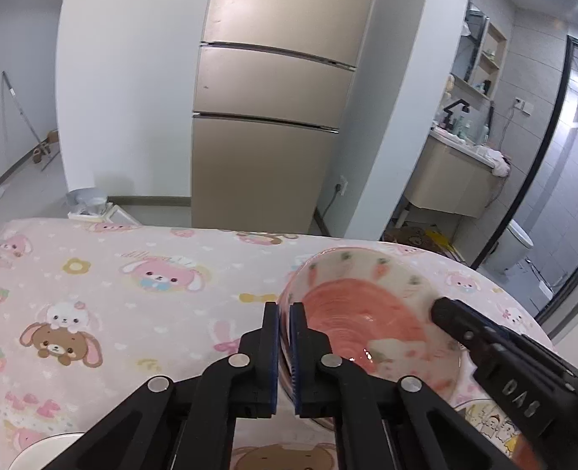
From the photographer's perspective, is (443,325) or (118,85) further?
(118,85)

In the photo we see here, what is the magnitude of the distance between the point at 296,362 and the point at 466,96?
6.703 feet

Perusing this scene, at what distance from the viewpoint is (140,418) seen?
0.046m

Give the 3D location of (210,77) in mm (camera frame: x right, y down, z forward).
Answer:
(-242, -503, 686)

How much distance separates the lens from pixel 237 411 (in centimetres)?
6.3

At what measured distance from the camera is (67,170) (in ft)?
3.805

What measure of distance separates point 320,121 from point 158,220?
1.071 m

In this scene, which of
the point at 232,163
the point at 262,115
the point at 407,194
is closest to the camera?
the point at 262,115

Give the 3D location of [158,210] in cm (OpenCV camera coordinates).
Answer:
(-80.6, -15.9, 145.3)

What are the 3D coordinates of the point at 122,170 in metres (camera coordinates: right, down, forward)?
(-0.994, -0.396, 1.287)

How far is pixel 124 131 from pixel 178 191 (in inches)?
19.90

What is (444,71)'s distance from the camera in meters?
0.831

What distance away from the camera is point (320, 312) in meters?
0.178

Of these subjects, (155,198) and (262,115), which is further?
(155,198)

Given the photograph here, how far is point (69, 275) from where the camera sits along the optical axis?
195 millimetres

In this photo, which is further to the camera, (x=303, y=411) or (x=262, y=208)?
(x=262, y=208)

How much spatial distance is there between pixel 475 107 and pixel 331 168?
1.266 m

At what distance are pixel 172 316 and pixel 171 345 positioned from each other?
0.029 m

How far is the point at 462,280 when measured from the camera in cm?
34.1

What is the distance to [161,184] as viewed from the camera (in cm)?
142.4

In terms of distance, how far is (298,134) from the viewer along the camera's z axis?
0.874 metres

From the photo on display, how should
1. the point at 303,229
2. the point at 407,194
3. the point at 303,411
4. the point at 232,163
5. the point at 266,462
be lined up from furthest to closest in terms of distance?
the point at 407,194 → the point at 303,229 → the point at 232,163 → the point at 266,462 → the point at 303,411

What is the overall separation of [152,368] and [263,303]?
0.118 meters
